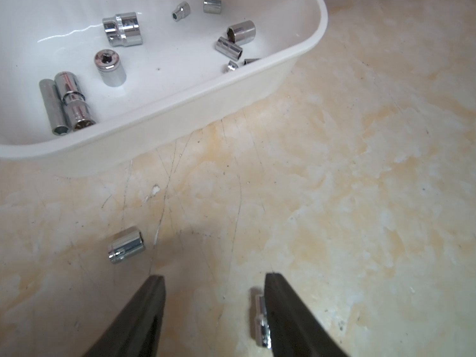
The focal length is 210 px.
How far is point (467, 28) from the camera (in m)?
0.292
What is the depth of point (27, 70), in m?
0.181
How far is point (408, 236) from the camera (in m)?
0.173
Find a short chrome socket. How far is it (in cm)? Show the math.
Location: (125, 244)
Endpoints: (108, 252), (141, 236)
Apparent size = √((141 − 108)² + (252 − 236)²) = 37 px
Actual size ≈ 2.2 cm
Distance from the camera = focal length × actual size ÷ apparent size = 210 × 2.2 ÷ 37 = 12.5 cm
